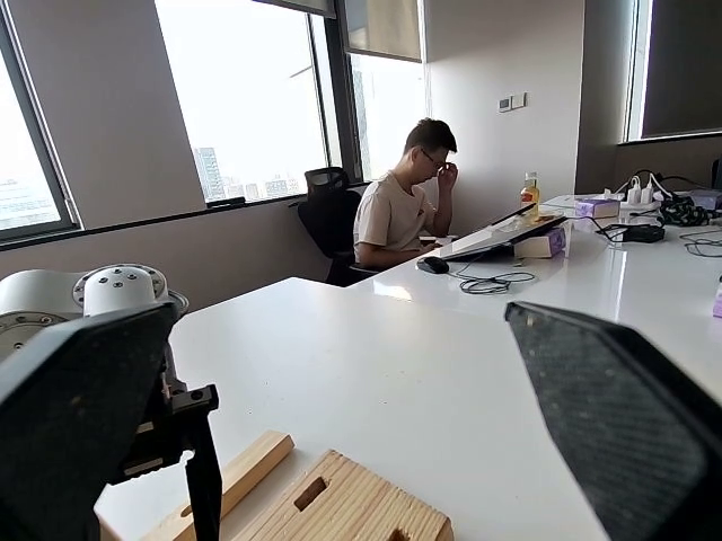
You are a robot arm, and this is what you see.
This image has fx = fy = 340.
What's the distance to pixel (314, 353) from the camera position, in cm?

Approximately 59.8 cm.

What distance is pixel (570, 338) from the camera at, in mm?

Pixel (570, 338) sits about 68 mm away.

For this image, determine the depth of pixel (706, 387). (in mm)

Roughly 383 mm from the viewpoint.

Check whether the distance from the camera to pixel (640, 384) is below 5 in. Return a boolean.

True

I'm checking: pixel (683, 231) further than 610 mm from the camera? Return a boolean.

True

